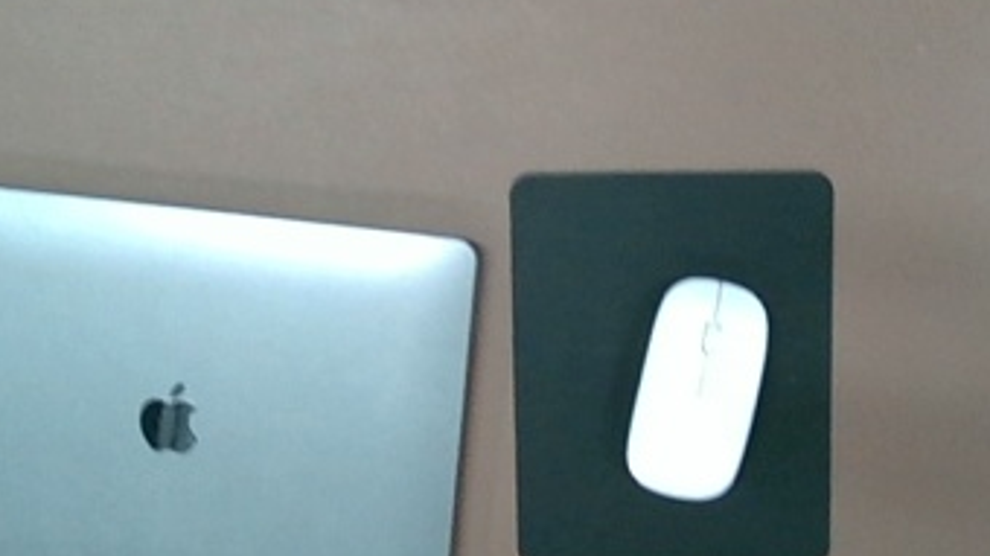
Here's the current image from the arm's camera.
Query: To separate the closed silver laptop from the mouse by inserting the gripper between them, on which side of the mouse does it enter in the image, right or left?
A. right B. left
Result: B
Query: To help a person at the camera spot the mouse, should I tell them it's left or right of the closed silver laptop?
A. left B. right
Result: B
